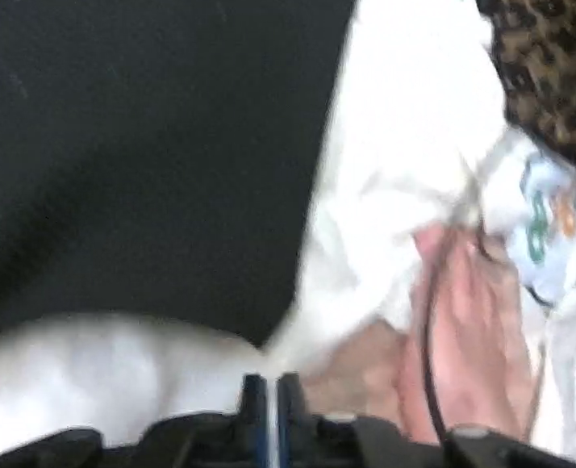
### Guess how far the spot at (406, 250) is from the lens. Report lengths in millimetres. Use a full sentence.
Measured from the camera, the spot at (406, 250) is 278 millimetres away.

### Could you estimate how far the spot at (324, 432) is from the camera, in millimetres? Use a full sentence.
Seen from the camera, the spot at (324, 432) lies at a depth of 106 millimetres.

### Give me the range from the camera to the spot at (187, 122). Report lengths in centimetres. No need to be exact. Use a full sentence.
The z-distance from the camera to the spot at (187, 122) is 19 centimetres.

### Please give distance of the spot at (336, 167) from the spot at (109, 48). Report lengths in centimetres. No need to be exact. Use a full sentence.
Measured point to point, the spot at (336, 167) and the spot at (109, 48) are 12 centimetres apart.

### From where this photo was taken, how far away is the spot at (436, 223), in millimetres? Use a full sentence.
Measured from the camera, the spot at (436, 223) is 294 millimetres away.

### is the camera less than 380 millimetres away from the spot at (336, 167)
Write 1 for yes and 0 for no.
1

